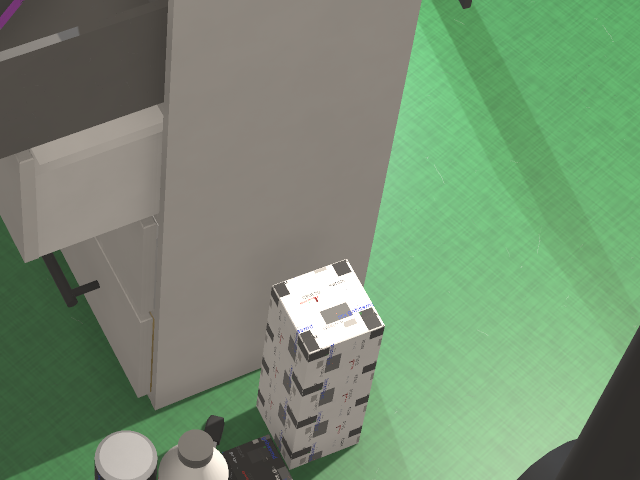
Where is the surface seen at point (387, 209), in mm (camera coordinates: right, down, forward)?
(68, -31, 2027)

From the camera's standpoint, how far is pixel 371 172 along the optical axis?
5.625 feet

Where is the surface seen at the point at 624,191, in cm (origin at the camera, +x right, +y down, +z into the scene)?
(31.4, -5.0, 206.7)

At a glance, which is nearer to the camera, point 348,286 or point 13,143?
point 13,143

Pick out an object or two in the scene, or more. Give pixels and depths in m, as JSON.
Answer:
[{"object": "box", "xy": [318, 362], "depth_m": 1.699}]

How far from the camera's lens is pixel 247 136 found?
1575 mm

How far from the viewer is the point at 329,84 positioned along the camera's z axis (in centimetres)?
157.2

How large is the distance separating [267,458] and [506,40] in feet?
1.955

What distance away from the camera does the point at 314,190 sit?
169.2cm

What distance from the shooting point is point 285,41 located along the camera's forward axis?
1.496 meters

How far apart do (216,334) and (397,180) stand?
0.326 metres

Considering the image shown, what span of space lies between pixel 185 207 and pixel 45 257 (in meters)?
0.290

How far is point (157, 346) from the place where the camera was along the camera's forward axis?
1.780m

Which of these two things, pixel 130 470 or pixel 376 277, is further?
pixel 376 277

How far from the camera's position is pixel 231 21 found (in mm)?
1443

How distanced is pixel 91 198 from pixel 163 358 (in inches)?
10.83

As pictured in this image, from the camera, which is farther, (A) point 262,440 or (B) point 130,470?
(A) point 262,440

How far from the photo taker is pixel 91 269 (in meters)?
1.859
